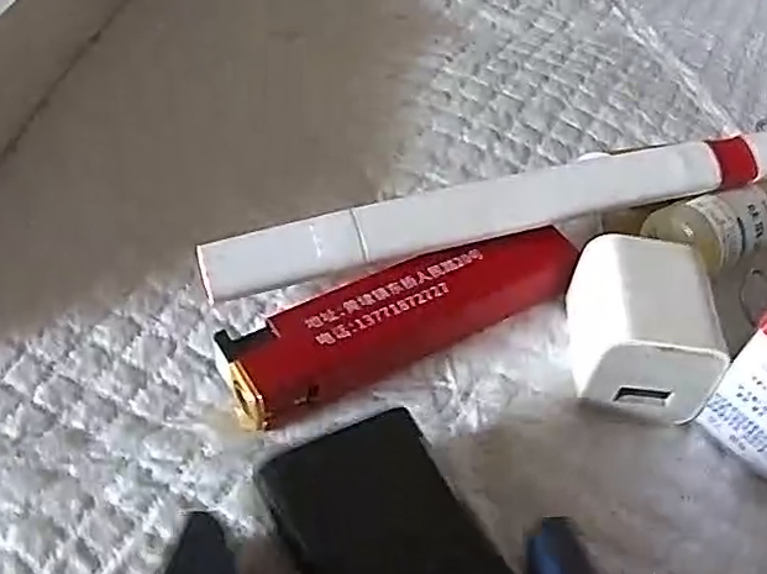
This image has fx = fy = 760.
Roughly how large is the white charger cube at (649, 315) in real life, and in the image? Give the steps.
Actual size ≈ 3.5 cm
Edges: (635, 417), (660, 241)
Apparent size = √((660 − 635)² + (417 − 241)²) = 178 px
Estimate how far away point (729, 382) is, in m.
0.130
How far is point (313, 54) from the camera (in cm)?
21.5
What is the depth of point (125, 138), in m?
0.187
